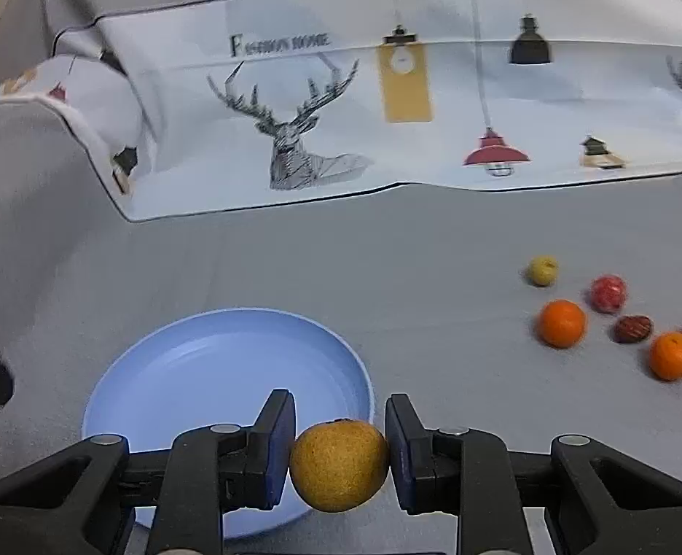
Input: What's the depth of the dark date located at column 633, row 328 in this frame? A rough figure will do. Tell me briefly.
Output: I'd say 39 centimetres.
Input: what depth is pixel column 577, row 413 at
A rough figure will do. Tell me briefly.
Output: Estimated at 35 centimetres.
Input: Where along the depth axis is the round yellow-brown fruit located at column 338, row 465, counting from the camera? A rough figure will do. Tell me briefly.
Output: Somewhere near 12 centimetres.
Input: is pixel column 379, row 268 more distant from the lens than pixel column 242, row 82
Output: no
Input: Is the gap between the camera and pixel column 473, row 157 smaller than 100 centimetres?
Output: yes
